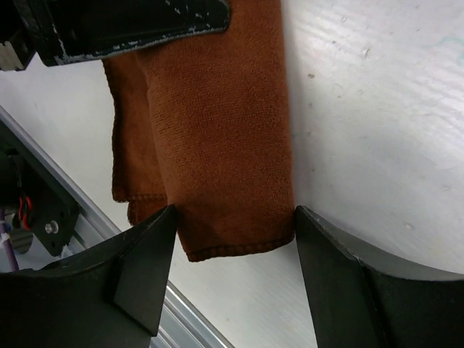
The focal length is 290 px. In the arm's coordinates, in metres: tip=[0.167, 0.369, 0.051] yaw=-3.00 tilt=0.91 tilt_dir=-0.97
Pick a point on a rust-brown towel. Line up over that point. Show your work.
Rust-brown towel: at (201, 137)
Where the gripper would land: (235, 212)
Error right in the image ≈ -0.015 m
Error up in the image ≈ 0.039 m
Image right, in the arm's axes = (cos(yaw), sin(yaw)) = (cos(-3.00), sin(-3.00)) = (-0.990, -0.141)
Image up, in the arm's axes = (-sin(yaw), cos(yaw)) = (0.141, -0.990)
Move = error right × image right + error up × image up = -0.015 × (-0.990, -0.141) + 0.039 × (0.141, -0.990) = (0.020, -0.036) m
Goal = tip + move = (0.167, 0.369) + (0.020, -0.036) = (0.187, 0.333) m
Length of the move = √(0.020² + (-0.036)²) = 0.041 m
Lined up before the move (within 0.02 m)? 0.041 ≥ 0.02, so no
